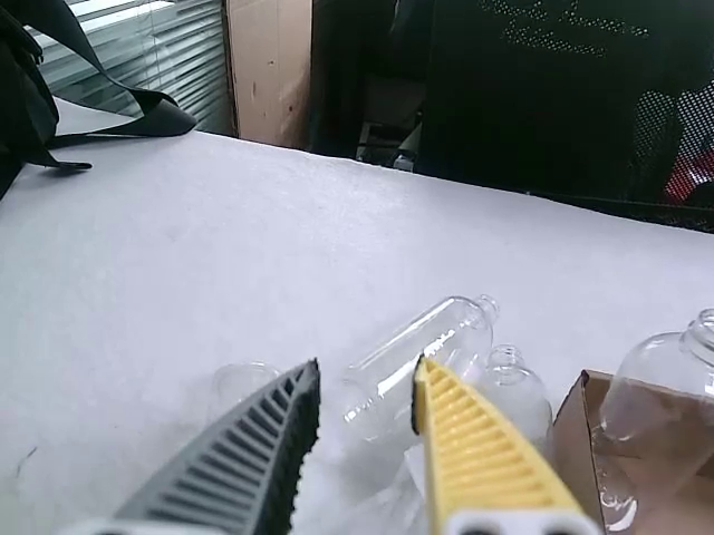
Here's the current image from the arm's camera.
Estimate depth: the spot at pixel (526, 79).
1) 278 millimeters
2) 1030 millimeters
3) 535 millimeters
3
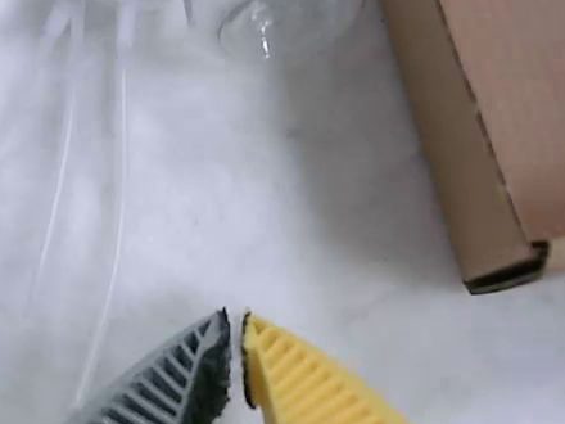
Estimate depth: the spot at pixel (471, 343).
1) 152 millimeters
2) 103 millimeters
1
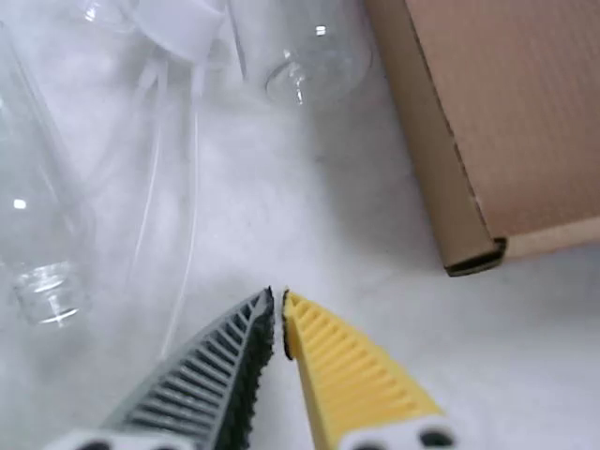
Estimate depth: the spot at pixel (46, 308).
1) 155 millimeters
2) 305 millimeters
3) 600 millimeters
1
